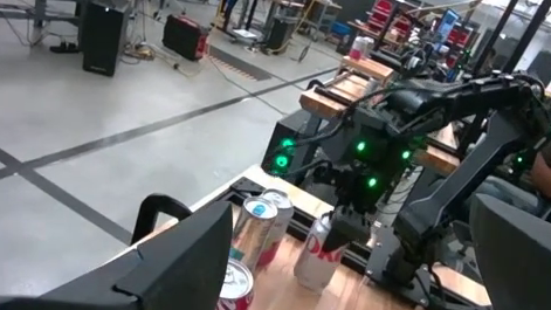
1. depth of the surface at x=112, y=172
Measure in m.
about 2.28 m
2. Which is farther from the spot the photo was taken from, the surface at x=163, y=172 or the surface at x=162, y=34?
the surface at x=162, y=34
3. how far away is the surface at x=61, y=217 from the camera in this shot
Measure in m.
about 1.84 m
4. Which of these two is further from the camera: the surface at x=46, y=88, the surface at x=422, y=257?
the surface at x=46, y=88
